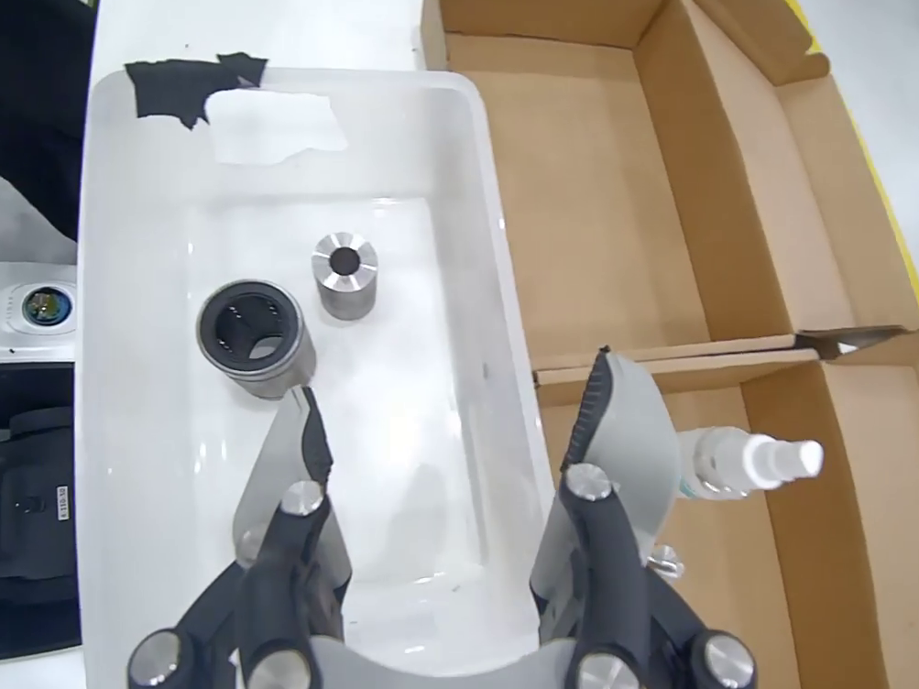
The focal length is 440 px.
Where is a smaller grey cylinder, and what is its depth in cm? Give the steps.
Pixel: (342, 259)
Edge pixels: (314, 276), (377, 276)
Apparent size = 377 - 314 = 63 px
Real size: about 3.5 cm
Distance = focal length * real size / apparent size = 440 * 3.5 / 63 = 24.4 cm
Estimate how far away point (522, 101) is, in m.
0.358
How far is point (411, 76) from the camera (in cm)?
23.2
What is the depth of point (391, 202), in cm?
31.9
